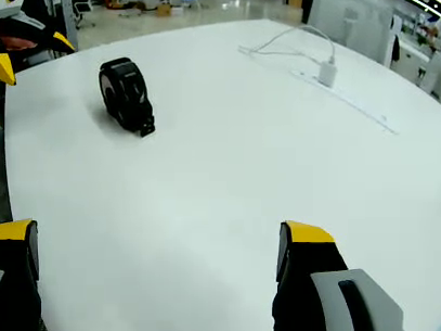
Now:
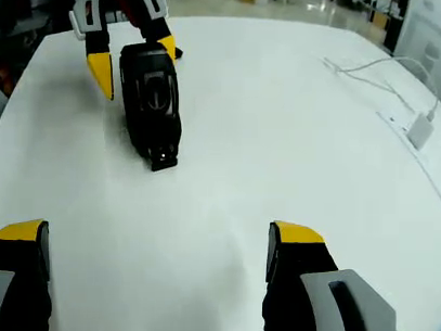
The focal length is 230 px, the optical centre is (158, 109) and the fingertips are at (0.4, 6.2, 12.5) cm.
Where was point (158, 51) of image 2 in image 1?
[127, 62]
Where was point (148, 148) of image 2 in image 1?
[135, 122]
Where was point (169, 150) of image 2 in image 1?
[148, 121]
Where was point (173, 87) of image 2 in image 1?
[142, 81]
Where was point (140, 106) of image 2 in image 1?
[125, 96]
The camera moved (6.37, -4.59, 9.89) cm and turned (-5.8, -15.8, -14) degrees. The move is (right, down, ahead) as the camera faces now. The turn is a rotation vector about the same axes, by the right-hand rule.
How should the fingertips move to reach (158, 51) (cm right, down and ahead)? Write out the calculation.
Match in image 1: (127, 62)
Lens distortion: small
With the camera's turn undone = (127, 62) rotated by (5.8, 15.8, 14) degrees = (206, 38)
Parallax in x = 206 - 158 = 48 px
Pixels from centre = 206 - 158 = 48 px
Depth = (focal length * move right - pixels from centre * move ahead) / parallax = (230 * 6.37 - 48 * 9.89) / 48 = (1465.1 - 474.72) / 48 = 990.38 / 48 = 20.6 cm
Right of the camera = (x - centre x) * depth / focal length = (158 - 158) * 20.6 / 230 = 0.0 cm
Down from the camera = (y - centre y) * depth / focal length = (51 - 109) * 20.6 / 230 = -5.2 cm
From the fingertips = (right, down, depth) - fingertips = (0.0, -5.2, 20.6) - (0.4, 6.2, 12.5) = (-0.4, -11.4, 8.1) cm
Between the fingers? no
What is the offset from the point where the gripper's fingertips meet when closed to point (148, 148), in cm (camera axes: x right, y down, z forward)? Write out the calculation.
Match in image 1: (135, 122)
Lens distortion: small
With the camera's turn undone = (135, 122) rotated by (5.8, 15.8, 14) degrees = (199, 101)
Parallax in x = 199 - 148 = 51 px
Pixels from centre = 199 - 158 = 41 px
Depth = (focal length * move right - pixels from centre * move ahead) / parallax = (230 * 6.37 - 41 * 9.89) / 51 = (1465.1 - 405.49) / 51 = 1059.61 / 51 = 20.8 cm
Right of the camera = (x - centre x) * depth / focal length = (148 - 158) * 20.8 / 230 = -0.9 cm
Down from the camera = (y - centre y) * depth / focal length = (148 - 109) * 20.8 / 230 = 3.5 cm
From the fingertips = (right, down, depth) - fingertips = (-0.9, 3.5, 20.8) - (0.4, 6.2, 12.5) = (-1.3, -2.7, 8.3) cm
Between the fingers? no
